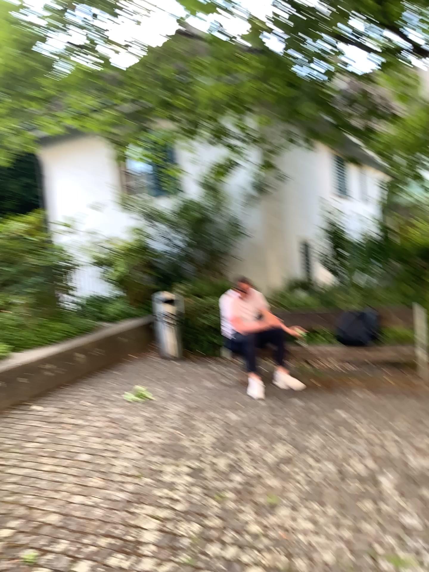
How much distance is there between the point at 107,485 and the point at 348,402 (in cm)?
199

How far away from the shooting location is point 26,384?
15.6 ft

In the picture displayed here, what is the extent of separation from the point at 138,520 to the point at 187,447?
0.85m

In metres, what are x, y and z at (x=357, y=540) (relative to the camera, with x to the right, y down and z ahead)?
(0.63, 1.14, 2.08)

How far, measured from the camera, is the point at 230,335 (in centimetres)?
473

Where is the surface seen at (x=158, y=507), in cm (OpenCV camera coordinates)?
(-29, 119, 249)

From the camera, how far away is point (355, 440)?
3096 mm

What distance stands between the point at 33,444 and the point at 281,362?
96.8 inches

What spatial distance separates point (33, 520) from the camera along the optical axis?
8.07ft

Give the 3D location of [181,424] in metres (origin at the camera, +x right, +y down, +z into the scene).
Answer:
(-0.25, 1.10, 3.62)

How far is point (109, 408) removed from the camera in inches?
161

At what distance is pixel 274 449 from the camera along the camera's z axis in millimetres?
3062

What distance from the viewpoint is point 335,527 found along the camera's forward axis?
7.17 feet

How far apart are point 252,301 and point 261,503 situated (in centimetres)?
257

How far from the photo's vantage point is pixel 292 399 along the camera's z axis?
395 centimetres

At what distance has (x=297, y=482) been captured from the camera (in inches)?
103
